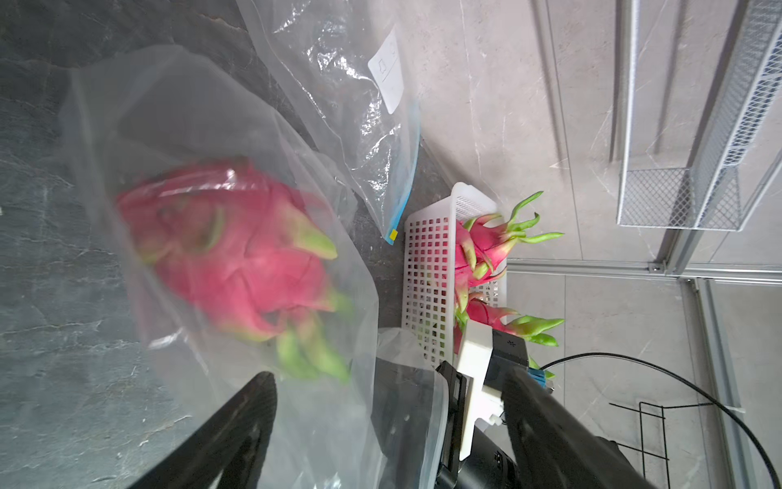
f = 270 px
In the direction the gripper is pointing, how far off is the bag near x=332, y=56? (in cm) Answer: 22.3
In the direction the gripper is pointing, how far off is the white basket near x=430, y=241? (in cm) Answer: 29.3
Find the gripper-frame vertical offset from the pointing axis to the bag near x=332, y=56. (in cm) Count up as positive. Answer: 11.0
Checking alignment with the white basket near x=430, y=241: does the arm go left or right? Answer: right
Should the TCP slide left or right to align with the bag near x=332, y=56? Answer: left
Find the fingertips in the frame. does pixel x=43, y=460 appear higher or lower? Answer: lower
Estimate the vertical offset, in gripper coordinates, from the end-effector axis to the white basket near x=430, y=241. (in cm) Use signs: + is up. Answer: -10.4
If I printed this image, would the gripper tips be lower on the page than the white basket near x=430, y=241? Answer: yes
